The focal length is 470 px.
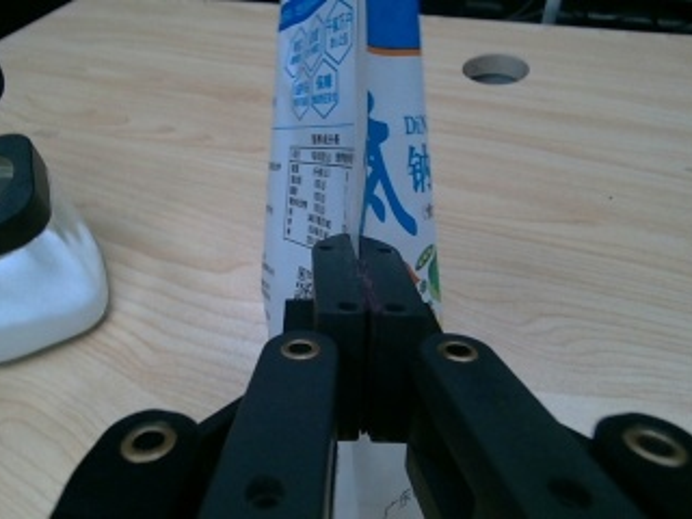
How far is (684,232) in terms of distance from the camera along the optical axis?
250 millimetres

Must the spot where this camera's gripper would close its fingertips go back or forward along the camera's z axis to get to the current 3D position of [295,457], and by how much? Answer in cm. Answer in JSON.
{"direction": "back", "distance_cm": 6.1}

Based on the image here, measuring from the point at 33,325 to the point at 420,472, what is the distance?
210 mm

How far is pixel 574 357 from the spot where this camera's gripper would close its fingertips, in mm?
141

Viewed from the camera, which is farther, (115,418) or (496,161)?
(496,161)

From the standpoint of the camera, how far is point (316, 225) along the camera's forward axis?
138mm

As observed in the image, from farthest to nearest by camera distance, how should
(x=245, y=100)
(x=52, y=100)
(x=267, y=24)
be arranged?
(x=267, y=24)
(x=52, y=100)
(x=245, y=100)

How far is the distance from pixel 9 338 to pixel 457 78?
339 millimetres

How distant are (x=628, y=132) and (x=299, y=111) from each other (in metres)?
0.255

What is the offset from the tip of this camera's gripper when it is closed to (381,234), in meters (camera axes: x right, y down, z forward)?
(0.008, -0.013, 0.013)

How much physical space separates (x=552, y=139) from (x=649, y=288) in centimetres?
12.1

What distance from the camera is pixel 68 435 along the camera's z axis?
0.198m

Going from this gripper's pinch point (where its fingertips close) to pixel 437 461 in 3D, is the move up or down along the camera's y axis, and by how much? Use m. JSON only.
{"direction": "down", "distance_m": 0.024}

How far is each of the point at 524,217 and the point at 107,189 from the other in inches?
10.59

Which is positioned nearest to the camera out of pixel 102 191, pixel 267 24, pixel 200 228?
pixel 200 228

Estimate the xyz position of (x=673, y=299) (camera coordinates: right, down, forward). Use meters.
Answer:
(0.149, 0.018, 0.224)

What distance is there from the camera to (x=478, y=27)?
42.1cm

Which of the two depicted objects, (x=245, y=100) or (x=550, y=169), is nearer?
(x=550, y=169)

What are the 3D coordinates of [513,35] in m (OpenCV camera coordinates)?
(0.140, -0.189, 0.405)

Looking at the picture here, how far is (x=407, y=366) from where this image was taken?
8.0 cm

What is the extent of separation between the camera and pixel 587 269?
9.41 inches

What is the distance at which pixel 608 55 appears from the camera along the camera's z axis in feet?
1.216

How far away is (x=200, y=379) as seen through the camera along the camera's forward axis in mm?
213

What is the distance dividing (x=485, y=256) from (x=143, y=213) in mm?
209

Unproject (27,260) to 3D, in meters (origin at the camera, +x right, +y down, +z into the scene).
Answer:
(-0.155, 0.001, 0.217)

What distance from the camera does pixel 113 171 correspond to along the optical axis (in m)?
0.328

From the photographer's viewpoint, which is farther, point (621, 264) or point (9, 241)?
point (621, 264)
